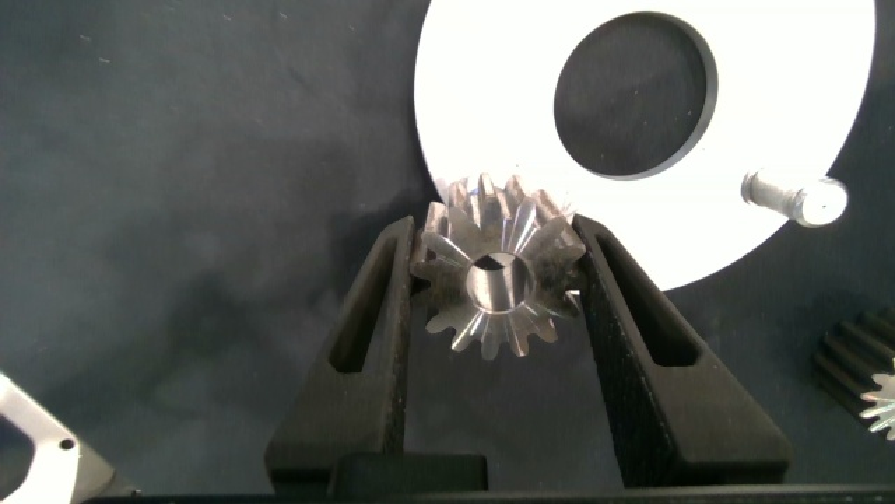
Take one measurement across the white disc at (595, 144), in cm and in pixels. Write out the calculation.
True size ≈ 13.2 cm
Opposite edges: (421, 144), (841, 144)
Size in the image = 841 - 421 = 420 px
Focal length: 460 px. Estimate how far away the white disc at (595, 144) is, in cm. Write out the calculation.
Distance from the camera = focal length * true size / size in the image = 460 * 13.2 / 420 = 14.5 cm
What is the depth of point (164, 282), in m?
0.178
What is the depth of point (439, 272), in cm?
10.6
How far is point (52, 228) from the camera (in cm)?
17.2
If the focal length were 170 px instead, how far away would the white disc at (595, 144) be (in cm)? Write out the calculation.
Distance from the camera = focal length * true size / size in the image = 170 * 13.2 / 420 = 5.3 cm
